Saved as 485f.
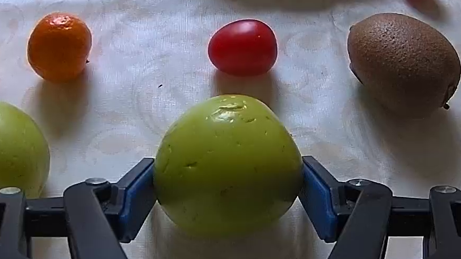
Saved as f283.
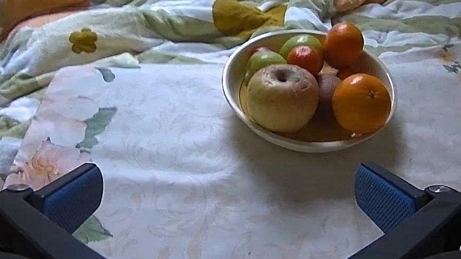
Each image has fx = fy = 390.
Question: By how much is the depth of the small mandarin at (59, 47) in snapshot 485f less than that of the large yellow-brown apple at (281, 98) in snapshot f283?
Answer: 6.8 inches

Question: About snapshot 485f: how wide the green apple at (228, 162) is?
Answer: 1.9 inches

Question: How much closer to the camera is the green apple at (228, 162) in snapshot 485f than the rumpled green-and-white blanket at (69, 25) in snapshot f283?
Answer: 28.4 inches

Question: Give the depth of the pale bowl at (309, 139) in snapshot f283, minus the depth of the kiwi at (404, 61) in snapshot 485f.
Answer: 9.0 inches

